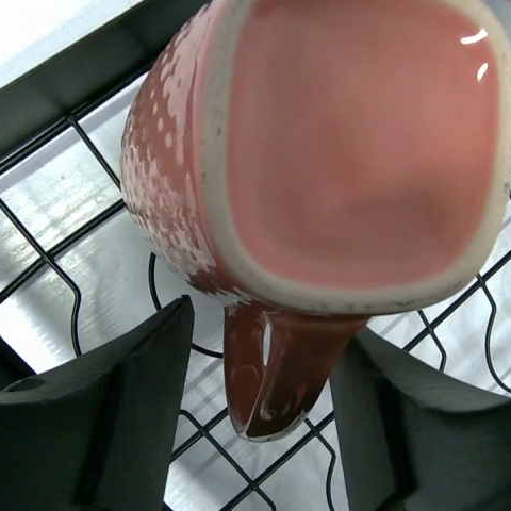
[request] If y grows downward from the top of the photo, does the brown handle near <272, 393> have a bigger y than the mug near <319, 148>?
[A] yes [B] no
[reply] [A] yes
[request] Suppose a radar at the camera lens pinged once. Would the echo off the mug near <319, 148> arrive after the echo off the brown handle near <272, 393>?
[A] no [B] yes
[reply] [A] no
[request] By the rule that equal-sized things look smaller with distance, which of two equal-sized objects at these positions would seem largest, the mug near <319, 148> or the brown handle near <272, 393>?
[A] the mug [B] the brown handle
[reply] [A] the mug
